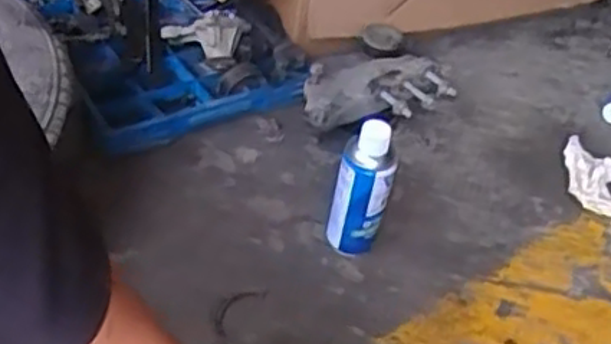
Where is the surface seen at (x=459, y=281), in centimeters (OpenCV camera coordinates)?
(19.7, 14.1, 110.2)

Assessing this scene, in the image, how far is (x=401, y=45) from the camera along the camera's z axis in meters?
1.318

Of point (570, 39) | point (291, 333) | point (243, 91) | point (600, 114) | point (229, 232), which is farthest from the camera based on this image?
point (570, 39)

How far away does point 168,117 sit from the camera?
3.938 ft

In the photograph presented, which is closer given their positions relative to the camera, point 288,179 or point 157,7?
point 288,179

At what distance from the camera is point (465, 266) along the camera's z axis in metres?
1.128

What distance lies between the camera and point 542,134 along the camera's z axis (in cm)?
133.0

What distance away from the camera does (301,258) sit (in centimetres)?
109.9

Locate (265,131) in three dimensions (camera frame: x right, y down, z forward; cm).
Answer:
(-6.2, -6.2, 127.6)

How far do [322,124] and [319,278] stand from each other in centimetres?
25.4

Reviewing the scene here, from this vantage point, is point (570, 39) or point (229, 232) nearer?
point (229, 232)

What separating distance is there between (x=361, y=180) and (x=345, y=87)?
240mm

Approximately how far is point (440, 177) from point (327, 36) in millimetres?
315

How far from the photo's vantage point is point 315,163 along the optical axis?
1.217 m

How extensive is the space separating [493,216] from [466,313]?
19.0 cm

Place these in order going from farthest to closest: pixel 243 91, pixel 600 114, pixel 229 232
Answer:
pixel 600 114 > pixel 243 91 > pixel 229 232

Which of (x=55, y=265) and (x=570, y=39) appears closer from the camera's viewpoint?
(x=55, y=265)

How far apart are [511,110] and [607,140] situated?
0.499 feet

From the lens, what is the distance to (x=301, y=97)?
1312mm

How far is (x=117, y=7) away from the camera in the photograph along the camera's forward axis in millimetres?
1401

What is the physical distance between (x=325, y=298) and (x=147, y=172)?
0.333 m

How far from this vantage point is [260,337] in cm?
98.9

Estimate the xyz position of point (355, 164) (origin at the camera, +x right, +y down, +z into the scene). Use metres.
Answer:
(0.060, -0.009, 1.018)
